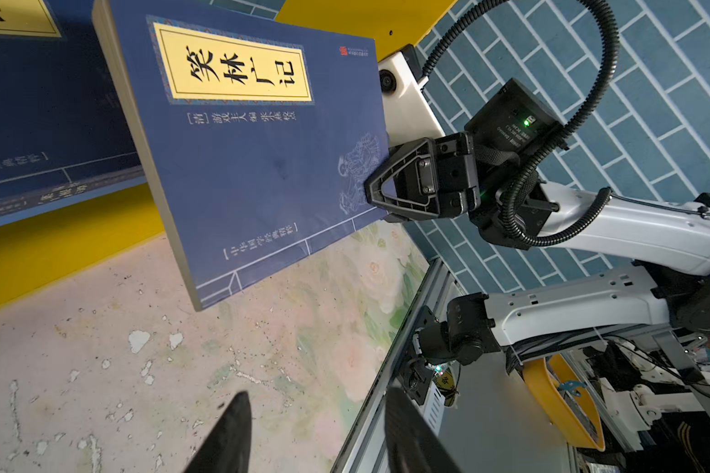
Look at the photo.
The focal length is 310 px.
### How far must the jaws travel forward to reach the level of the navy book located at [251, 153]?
The navy book located at [251, 153]: 10 cm.

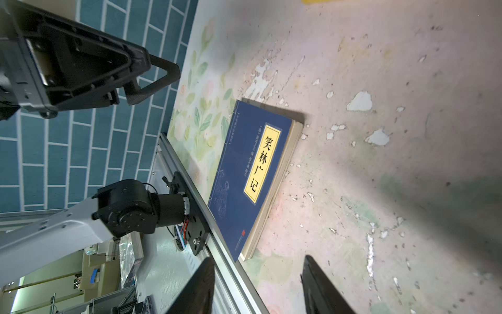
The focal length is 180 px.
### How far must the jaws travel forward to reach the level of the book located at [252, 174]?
The book located at [252, 174]: 15 cm.

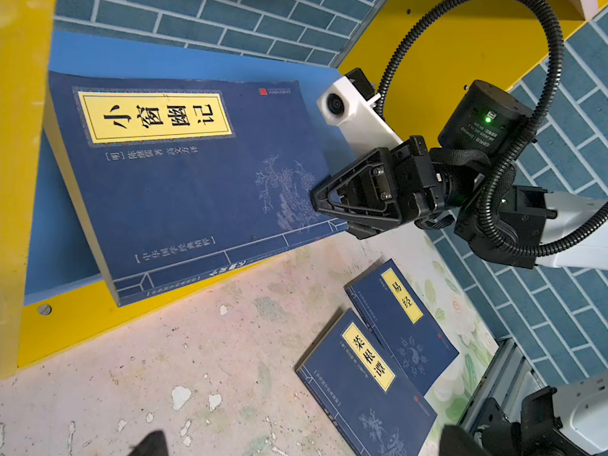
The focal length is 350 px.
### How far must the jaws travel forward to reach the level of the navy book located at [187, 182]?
The navy book located at [187, 182]: 15 cm.

